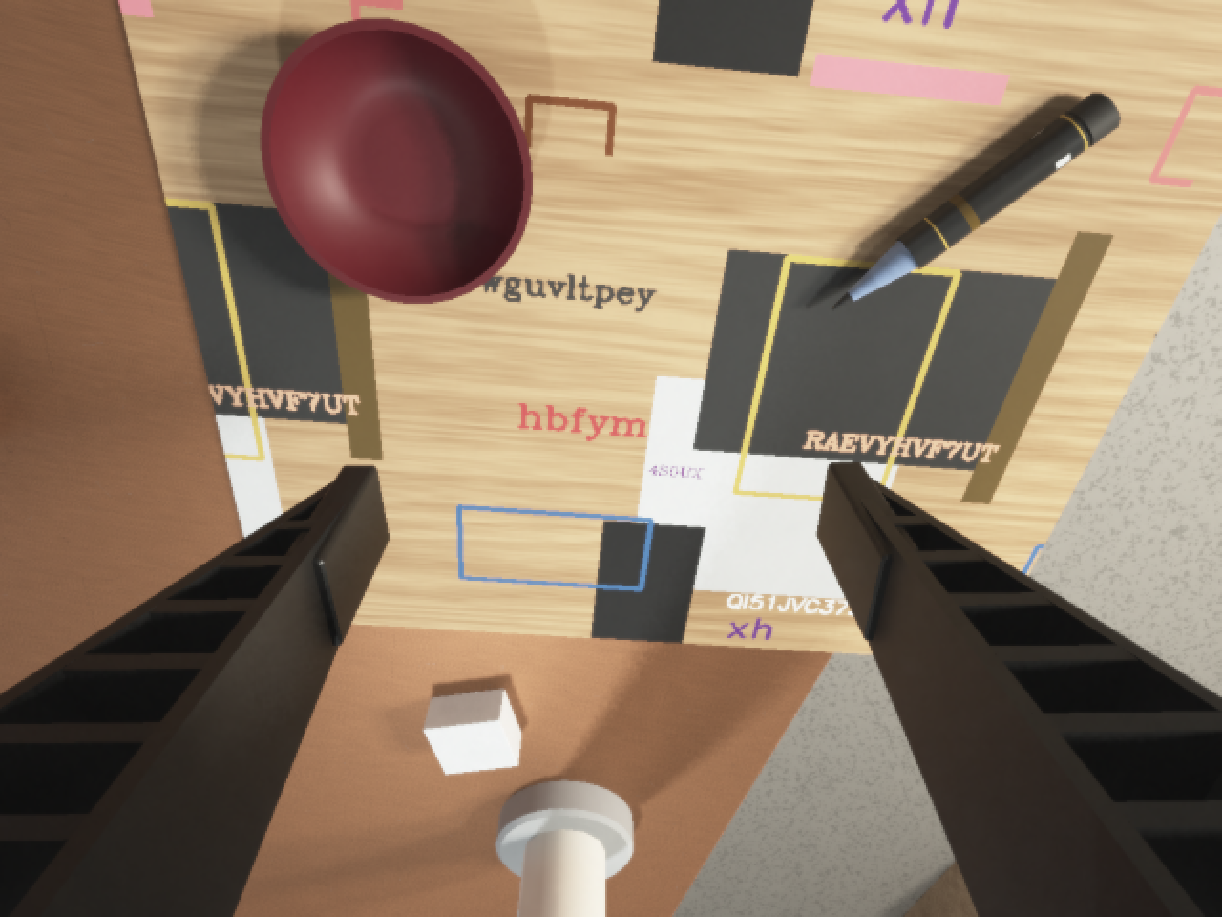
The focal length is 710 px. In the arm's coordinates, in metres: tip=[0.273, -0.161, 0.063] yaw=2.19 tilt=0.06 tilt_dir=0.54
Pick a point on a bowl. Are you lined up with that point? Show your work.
Bowl: at (396, 161)
Where the gripper would land: (603, 287)
Gap right in the picture ~ -0.074 m
Gap up in the picture ~ 0.048 m
Picture right, in the arm's axes = (cos(yaw), sin(yaw)) = (cos(2.19), sin(2.19)) = (-0.580, 0.814)
Picture up, in the arm's axes = (-sin(yaw), cos(yaw)) = (-0.814, -0.580)
Move = gap right * picture right + gap up * picture up = -0.074 * (-0.580, 0.814) + 0.048 * (-0.814, -0.580) = (0.004, -0.088) m
Goal = tip + move = (0.273, -0.161) + (0.004, -0.088) = (0.277, -0.249) m
Distance to move = sqrt(0.004**2 + (-0.088)**2) = 0.088 m
Lined up (within 0.02 m)? 0.088 >= 0.02, so no
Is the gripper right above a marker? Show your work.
Marker: at (991, 191)
Where the gripper would land: (603, 287)
Gap right in the picture ~ 0.137 m
Gap up in the picture ~ 0.039 m
Picture right, in the arm's axes = (cos(yaw), sin(yaw)) = (cos(2.19), sin(2.19)) = (-0.580, 0.814)
Picture up, in the arm's axes = (-sin(yaw), cos(yaw)) = (-0.814, -0.580)
Move = gap right * picture right + gap up * picture up = 0.137 * (-0.580, 0.814) + 0.039 * (-0.814, -0.580) = (-0.111, 0.089) m
Goal = tip + move = (0.273, -0.161) + (-0.111, 0.089) = (0.162, -0.072) m
Distance to move = sqrt((-0.111)**2 + 0.089**2) = 0.142 m
Lined up (within 0.02 m)? 0.142 >= 0.02, so no
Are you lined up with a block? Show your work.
Block: at (472, 730)
Where the gripper would land: (603, 287)
Gap right in the picture ~ -0.074 m
Gap up in the picture ~ -0.245 m
Picture right, in the arm's axes = (cos(yaw), sin(yaw)) = (cos(2.19), sin(2.19)) = (-0.580, 0.814)
Picture up, in the arm's axes = (-sin(yaw), cos(yaw)) = (-0.814, -0.580)
Move = gap right * picture right + gap up * picture up = -0.074 * (-0.580, 0.814) + (-0.245) * (-0.814, -0.580) = (0.242, 0.082) m
Goal = tip + move = (0.273, -0.161) + (0.242, 0.082) = (0.515, -0.079) m
Distance to move = sqrt(0.242**2 + 0.082**2) = 0.256 m
Lined up (within 0.02 m)? 0.256 >= 0.02, so no
